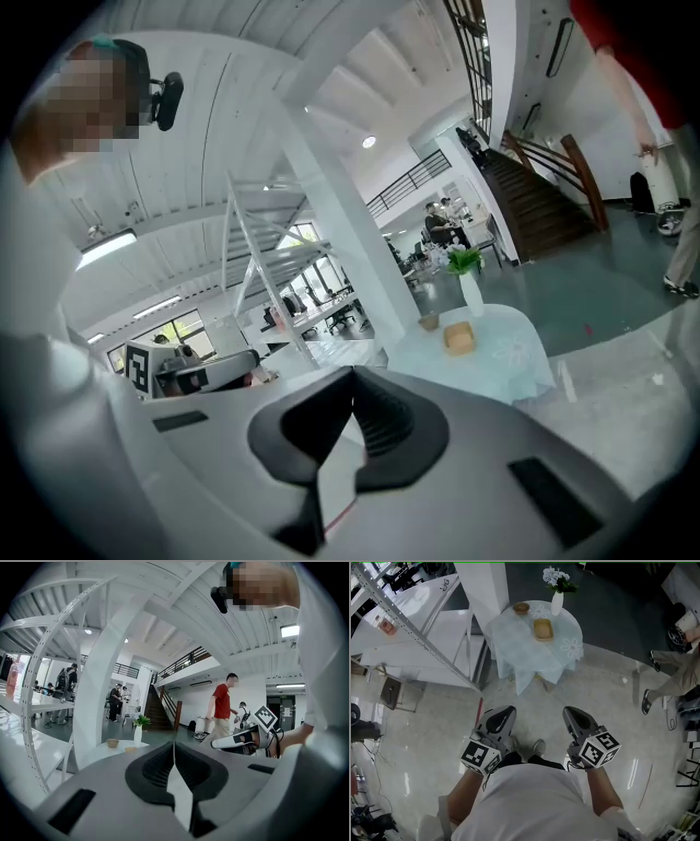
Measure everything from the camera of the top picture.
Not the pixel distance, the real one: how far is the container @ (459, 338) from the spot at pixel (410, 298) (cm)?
roughly 46.2 cm
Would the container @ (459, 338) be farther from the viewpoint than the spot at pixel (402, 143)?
no
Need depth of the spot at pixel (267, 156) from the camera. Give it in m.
roughly 1.491 m
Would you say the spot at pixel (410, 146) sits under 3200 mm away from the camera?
no
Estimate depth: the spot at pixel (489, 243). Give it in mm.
roughly 1987 mm
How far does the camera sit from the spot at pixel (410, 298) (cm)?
roughly 101.2 cm
